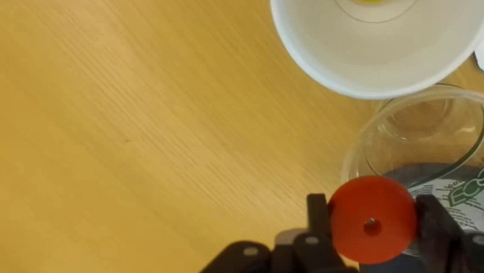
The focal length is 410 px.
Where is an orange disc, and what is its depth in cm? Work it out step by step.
Pixel: (372, 209)
Opposite edges: (368, 176), (378, 263)
Apparent size = √((378 - 368)² + (263 - 176)²) = 88 px
Actual size ≈ 3.6 cm
Distance = focal length × actual size / apparent size = 410 × 3.6 / 88 = 16.8 cm
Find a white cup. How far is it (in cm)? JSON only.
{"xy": [377, 48], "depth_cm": 22.7}
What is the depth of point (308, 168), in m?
0.337
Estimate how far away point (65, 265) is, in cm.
44.9
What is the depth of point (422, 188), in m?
0.290
